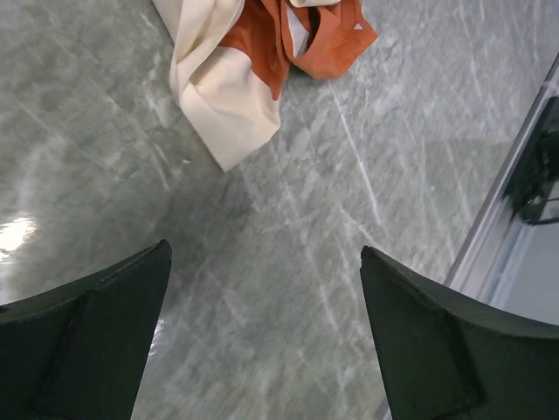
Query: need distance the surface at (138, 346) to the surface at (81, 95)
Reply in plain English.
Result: Around 5.9 inches.
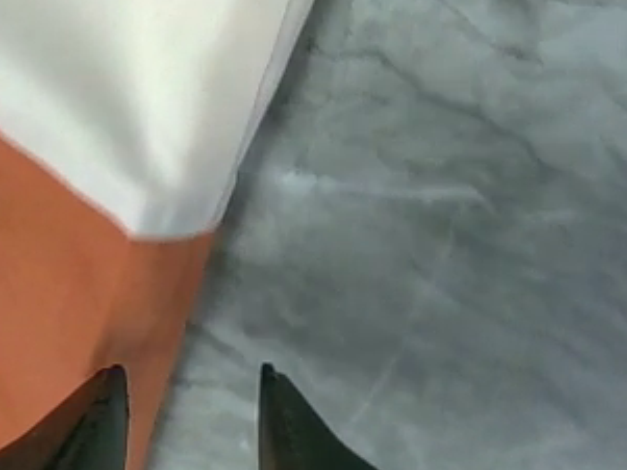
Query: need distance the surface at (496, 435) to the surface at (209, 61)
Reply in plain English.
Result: Around 3.7 inches.
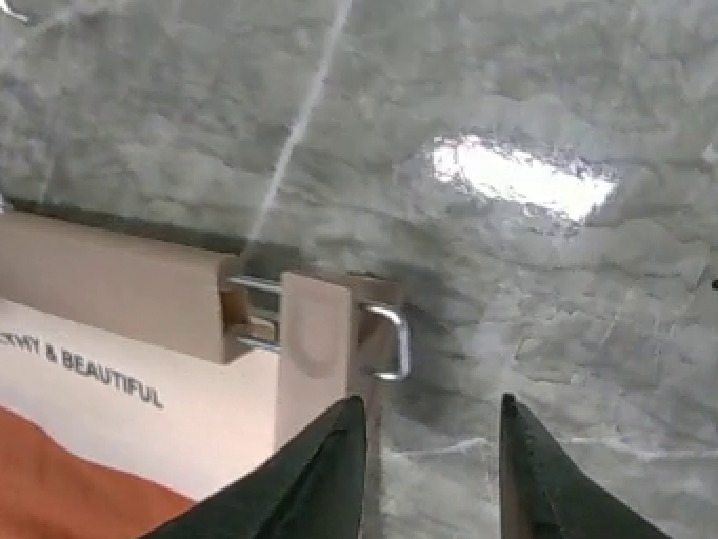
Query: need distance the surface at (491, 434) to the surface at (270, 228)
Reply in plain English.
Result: Around 3.2 inches.
